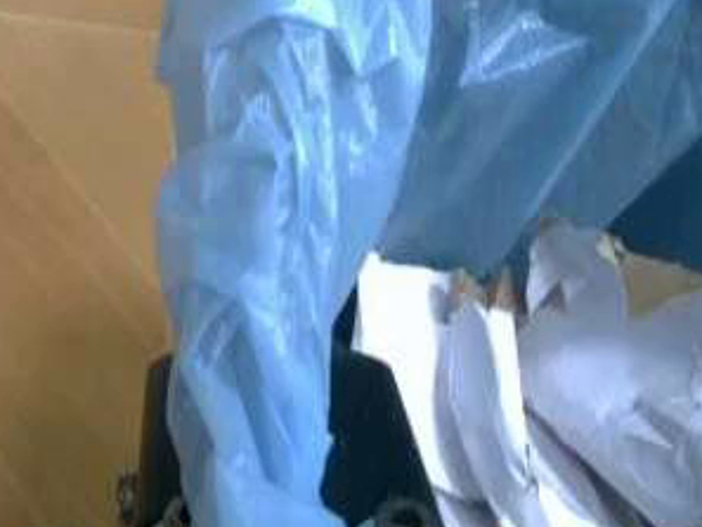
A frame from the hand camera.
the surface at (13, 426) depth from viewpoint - 45 cm
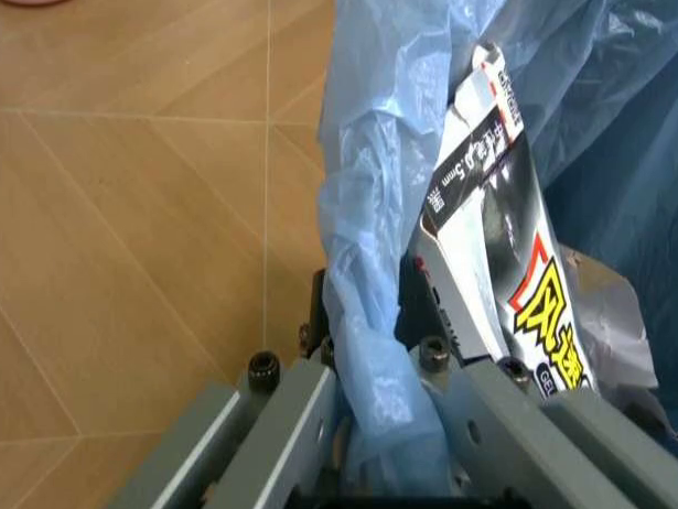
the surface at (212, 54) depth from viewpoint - 70 cm
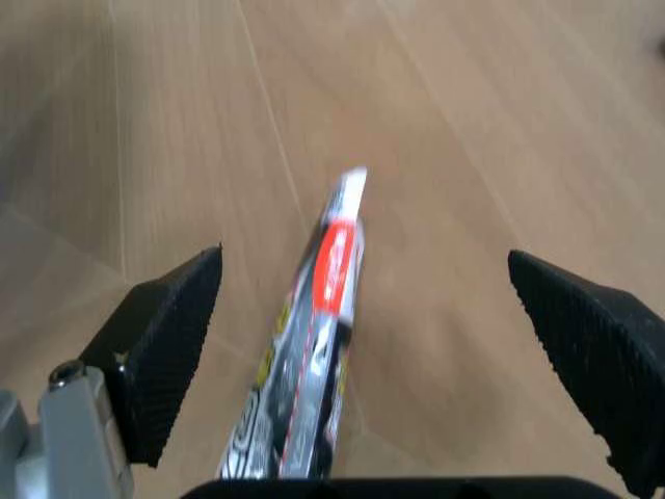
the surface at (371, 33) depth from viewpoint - 32 cm
